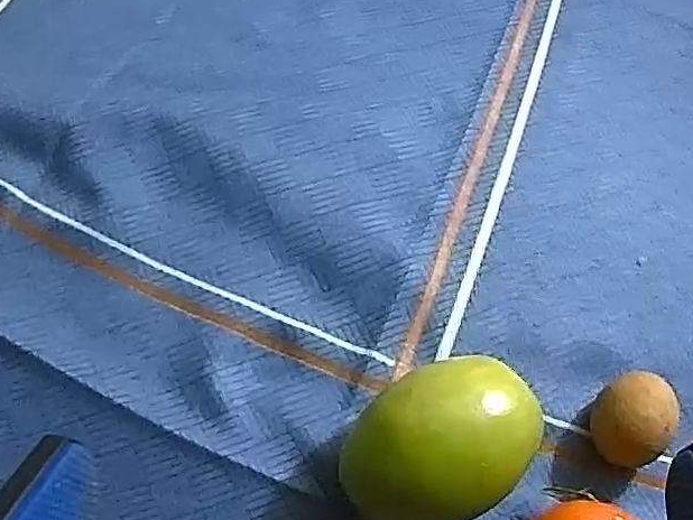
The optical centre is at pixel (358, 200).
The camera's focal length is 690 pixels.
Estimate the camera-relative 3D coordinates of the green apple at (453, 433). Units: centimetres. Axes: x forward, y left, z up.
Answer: [15.1, -1.8, -4.4]
